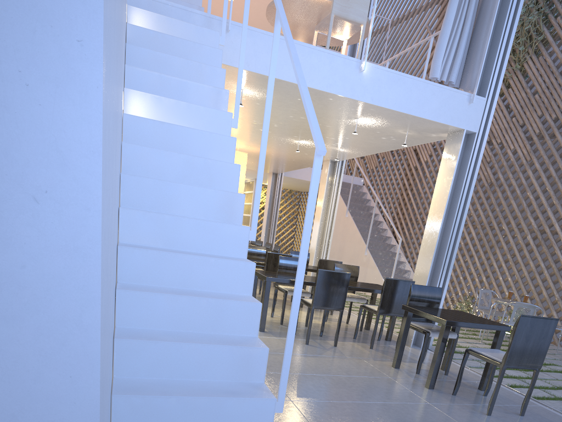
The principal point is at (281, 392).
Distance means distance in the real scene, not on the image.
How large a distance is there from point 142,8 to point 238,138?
6.48ft

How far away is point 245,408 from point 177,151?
982mm

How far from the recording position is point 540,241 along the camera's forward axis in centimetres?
396

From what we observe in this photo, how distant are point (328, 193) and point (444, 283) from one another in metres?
1.99

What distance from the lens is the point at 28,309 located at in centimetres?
45

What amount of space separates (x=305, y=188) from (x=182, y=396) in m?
7.06

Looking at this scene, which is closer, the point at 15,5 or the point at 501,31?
the point at 15,5

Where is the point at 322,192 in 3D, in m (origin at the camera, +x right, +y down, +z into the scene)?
(0.39, -1.87, 4.22)

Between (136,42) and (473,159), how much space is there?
1.82 m

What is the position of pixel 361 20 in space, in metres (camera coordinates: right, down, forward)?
(0.40, -1.84, 2.24)

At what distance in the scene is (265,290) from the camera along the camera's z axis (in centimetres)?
258

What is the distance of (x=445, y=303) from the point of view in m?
4.97

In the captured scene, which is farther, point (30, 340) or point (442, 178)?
point (442, 178)

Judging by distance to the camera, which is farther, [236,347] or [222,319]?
[222,319]

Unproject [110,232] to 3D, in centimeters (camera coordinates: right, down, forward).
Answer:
(-25, -24, 66)

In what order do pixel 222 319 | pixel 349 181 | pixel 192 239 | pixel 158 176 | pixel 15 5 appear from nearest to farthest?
1. pixel 15 5
2. pixel 222 319
3. pixel 192 239
4. pixel 158 176
5. pixel 349 181

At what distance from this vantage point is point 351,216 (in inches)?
221

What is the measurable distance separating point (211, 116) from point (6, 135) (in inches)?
55.4

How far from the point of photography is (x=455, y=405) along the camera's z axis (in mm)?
1892

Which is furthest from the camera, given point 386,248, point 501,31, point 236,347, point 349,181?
point 349,181

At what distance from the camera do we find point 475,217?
15.0ft

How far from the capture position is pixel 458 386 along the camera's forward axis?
2.00 meters

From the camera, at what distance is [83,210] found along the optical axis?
430 millimetres
